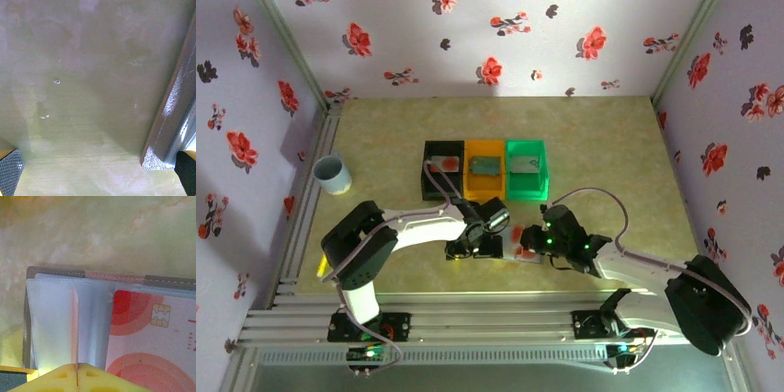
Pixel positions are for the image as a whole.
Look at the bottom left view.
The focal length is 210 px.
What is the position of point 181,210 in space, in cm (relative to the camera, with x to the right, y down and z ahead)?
(4.3, -4.4, 11.3)

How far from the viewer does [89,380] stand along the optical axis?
0.074m

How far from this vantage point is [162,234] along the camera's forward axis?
0.118 meters

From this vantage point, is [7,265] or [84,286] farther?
[7,265]

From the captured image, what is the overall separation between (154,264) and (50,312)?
76 millimetres

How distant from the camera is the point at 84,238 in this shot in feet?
0.483

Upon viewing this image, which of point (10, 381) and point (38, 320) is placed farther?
point (38, 320)

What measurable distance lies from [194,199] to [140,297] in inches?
2.23

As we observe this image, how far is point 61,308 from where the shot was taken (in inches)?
5.51

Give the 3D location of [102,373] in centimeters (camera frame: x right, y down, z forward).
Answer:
(0.2, 3.1, 8.0)

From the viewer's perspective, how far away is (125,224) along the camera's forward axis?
130 mm

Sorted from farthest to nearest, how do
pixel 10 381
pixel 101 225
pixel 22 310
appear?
1. pixel 22 310
2. pixel 101 225
3. pixel 10 381

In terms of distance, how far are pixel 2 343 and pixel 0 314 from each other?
0.030 m

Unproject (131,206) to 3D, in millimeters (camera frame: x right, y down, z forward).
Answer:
(20, -54, 128)

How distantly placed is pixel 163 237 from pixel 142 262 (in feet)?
0.058

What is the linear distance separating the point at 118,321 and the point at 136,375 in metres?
0.031

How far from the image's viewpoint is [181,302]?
0.104 meters

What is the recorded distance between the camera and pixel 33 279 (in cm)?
16.2

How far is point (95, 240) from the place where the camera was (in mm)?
142

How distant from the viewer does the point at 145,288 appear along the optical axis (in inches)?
4.47

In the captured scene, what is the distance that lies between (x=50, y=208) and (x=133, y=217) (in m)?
0.077

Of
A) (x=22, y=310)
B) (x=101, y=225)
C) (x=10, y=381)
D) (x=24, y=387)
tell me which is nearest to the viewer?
(x=24, y=387)
